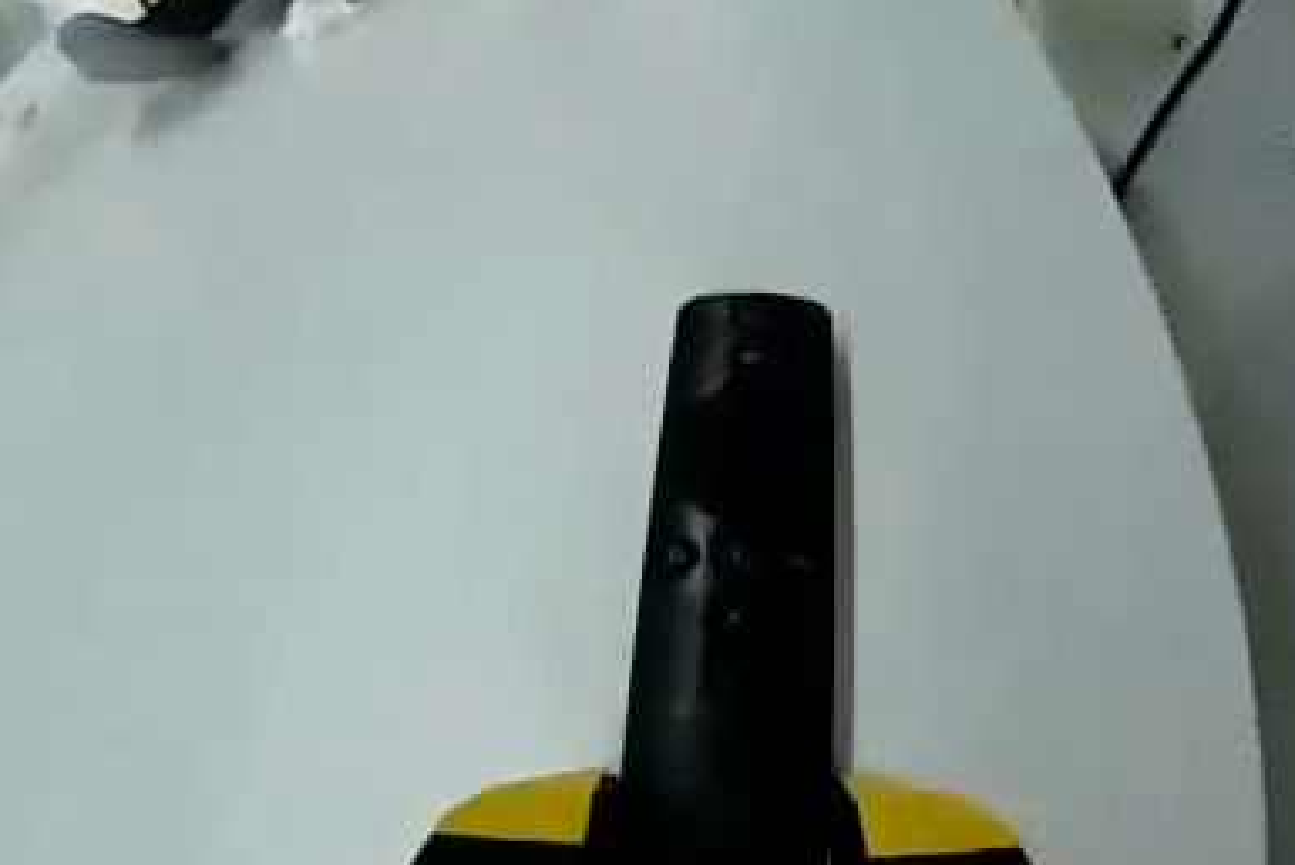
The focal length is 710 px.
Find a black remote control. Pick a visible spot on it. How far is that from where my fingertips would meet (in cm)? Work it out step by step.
Where the fingertips would meet: at (718, 694), depth ≈ 12.4 cm
Black remote control: at (721, 802), depth ≈ 10.2 cm
Ahead = object depth - fingertip depth = 10.2 - 12.4 = -2.2 cm
Right of the fingertips ≈ 0.1 cm
Down from the fingertips ≈ 1.0 cm
Straight-line distance = √(ahead² + right² + down²) = √((-2.2)² + 0.1² + 1.0²) = 2.4 cm
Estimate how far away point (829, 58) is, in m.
0.26
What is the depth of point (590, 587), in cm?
14.7
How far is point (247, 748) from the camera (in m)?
0.12
